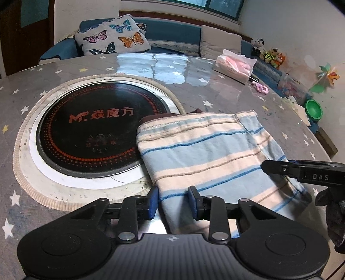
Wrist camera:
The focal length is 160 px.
[request] Judging from the image, how far is the blue-and-cream striped cloth at [205, 150] from the round star-patterned table at [215, 91]?
[reply] roughly 22.9 centimetres
[request] Say the depth of the tissue box at [235, 66].
[reply] roughly 43.4 centimetres
[request] distance camera the round star-patterned table at [215, 91]
[reply] roughly 36.7 centimetres
